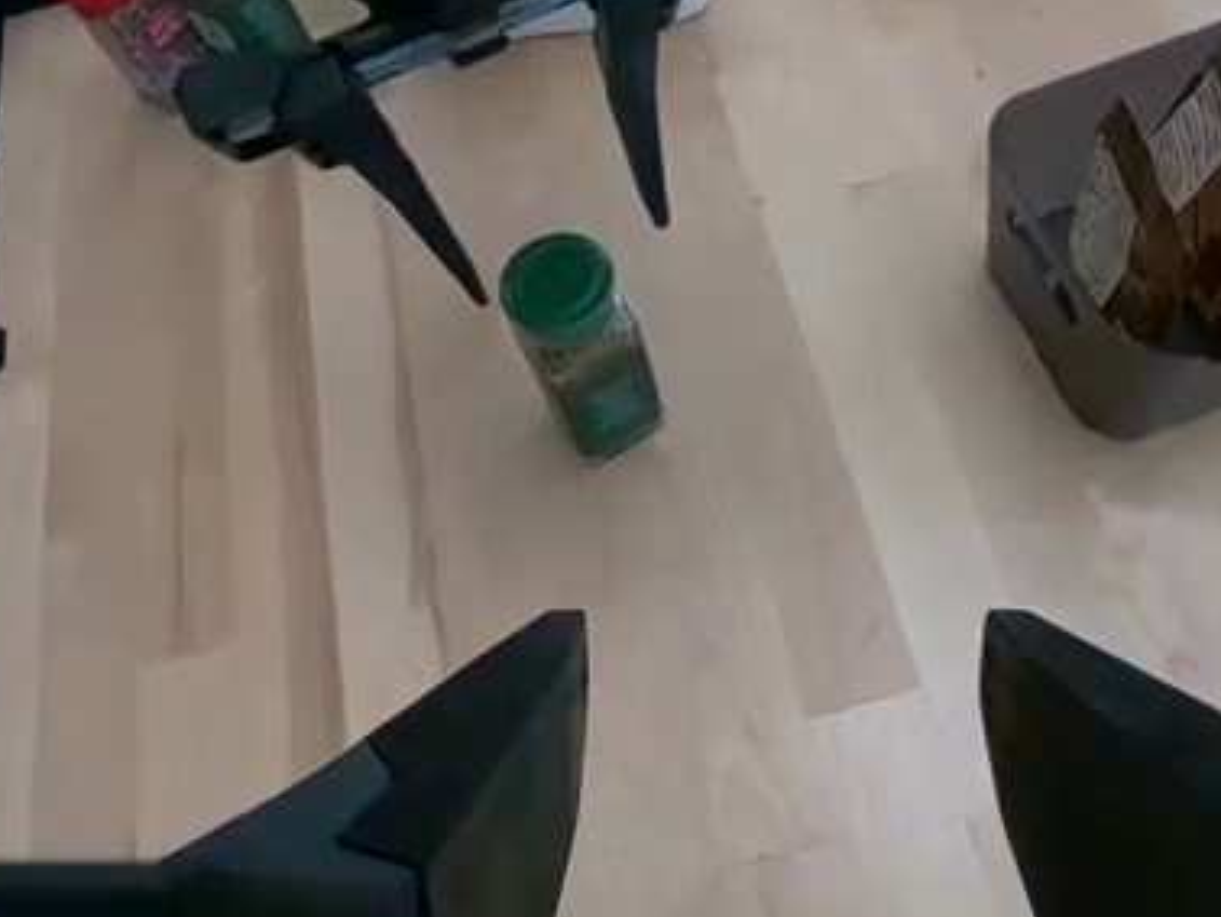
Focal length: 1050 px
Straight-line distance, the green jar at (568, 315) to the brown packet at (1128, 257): 20.9 centimeters.
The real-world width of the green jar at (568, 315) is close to 4.1 centimeters.
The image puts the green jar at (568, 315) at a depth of 38.6 centimeters.
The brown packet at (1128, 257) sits 38.8 centimeters from the camera.
